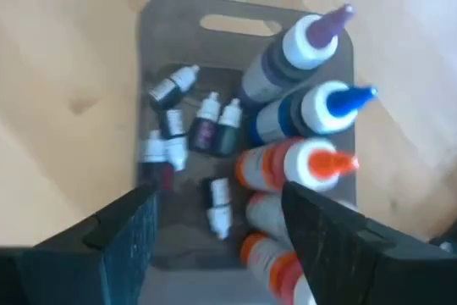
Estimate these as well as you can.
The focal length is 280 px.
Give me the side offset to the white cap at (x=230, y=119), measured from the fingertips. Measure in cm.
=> Approximately 1.9 centimeters right.
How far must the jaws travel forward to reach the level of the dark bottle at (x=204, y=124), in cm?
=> Roughly 12.6 centimeters.
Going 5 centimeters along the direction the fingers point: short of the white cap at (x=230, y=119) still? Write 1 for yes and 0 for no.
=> 1
